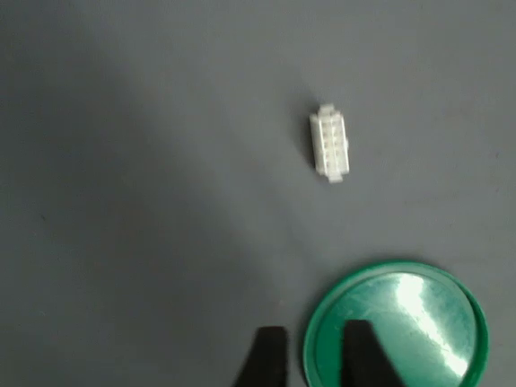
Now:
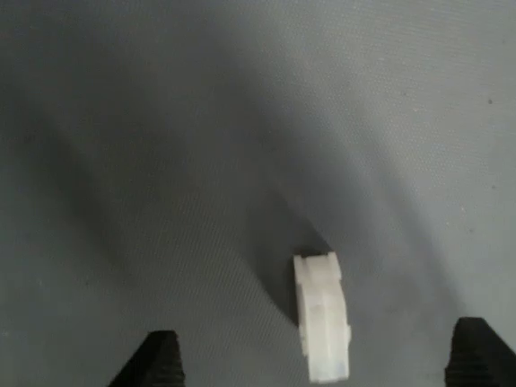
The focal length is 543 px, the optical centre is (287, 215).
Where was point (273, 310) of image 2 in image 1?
[296, 159]
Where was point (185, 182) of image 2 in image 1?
[238, 70]
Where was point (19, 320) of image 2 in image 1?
[132, 170]
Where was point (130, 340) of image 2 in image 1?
[203, 184]
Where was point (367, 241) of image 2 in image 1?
[353, 107]
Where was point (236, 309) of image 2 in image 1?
[272, 159]
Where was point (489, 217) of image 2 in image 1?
[429, 88]
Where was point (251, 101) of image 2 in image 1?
[278, 17]
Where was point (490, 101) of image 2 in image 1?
[420, 12]
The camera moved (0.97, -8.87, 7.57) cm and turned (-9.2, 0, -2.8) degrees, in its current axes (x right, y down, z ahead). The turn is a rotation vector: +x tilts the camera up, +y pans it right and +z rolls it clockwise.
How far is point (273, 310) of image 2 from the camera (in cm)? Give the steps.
Match in image 1: (296, 159)
Lens distortion: small
With the camera's turn undone = (296, 159) rotated by (9.2, 0, 2.8) degrees = (301, 69)
Shift in y = 69 − 310 = -241 px
Pixels from centre = 69 − 215 = -146 px
Depth = (focal length × move down − pixels from centre × move ahead) / shift = (543 × (-8.87) − (-146) × 7.57) / (-241) = (-4816.41 − (-1105.22)) / (-241) = -3711.19 / (-241) = 15.4 cm
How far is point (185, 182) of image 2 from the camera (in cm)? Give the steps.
Match in image 1: (238, 70)
Lens distortion: small
With the camera's turn undone = (238, 70) rotated by (9.2, 0, 2.8) degrees = (245, -31)
Shift in y = -31 − 182 = -213 px
Pixels from centre = -31 − 215 = -246 px
Depth = (focal length × move down − pixels from centre × move ahead) / shift = (543 × (-8.87) − (-246) × 7.57) / (-213) = (-4816.41 − (-1862.22)) / (-213) = -2954.19 / (-213) = 13.9 cm
